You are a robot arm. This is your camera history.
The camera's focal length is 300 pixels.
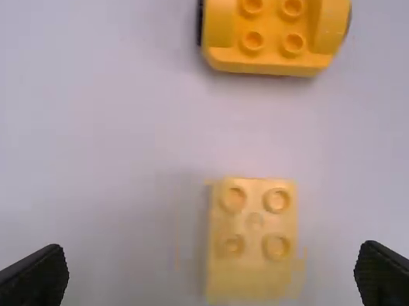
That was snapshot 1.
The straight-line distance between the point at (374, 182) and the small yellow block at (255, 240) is 6.6 cm.
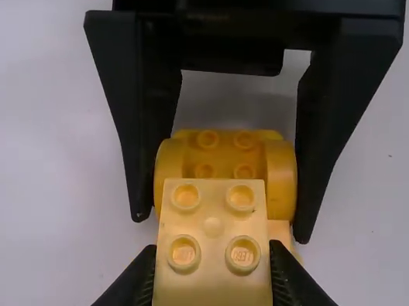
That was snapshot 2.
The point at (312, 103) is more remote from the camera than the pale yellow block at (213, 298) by 3.0 cm.
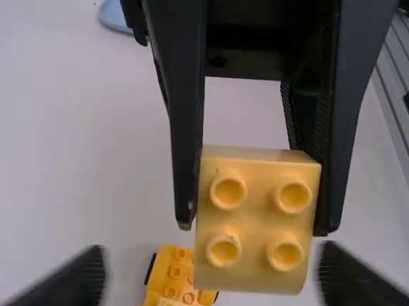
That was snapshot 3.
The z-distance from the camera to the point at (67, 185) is 29.9 cm.
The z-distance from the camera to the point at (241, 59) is 12.8 cm.
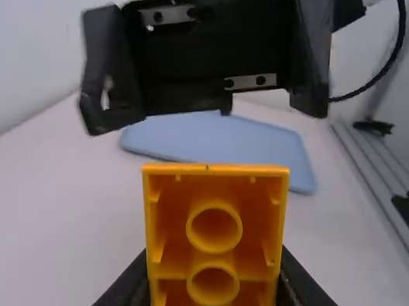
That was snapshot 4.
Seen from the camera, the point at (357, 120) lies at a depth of 86.0 cm.
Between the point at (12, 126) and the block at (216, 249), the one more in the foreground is the block at (216, 249).
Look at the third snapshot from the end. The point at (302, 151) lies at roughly 11.3 cm from the camera.
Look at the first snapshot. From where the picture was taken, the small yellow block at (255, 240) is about 10.7 cm away.
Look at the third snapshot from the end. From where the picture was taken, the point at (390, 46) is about 8.6 cm away.
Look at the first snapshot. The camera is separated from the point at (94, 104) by 13.4 cm.
